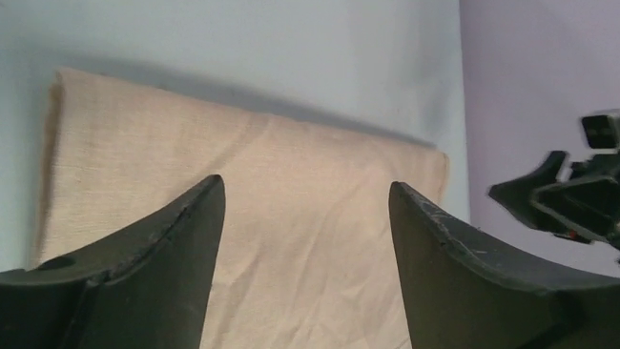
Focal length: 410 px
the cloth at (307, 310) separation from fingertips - 187 millimetres
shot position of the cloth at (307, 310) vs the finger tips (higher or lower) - lower
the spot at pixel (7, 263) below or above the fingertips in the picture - below
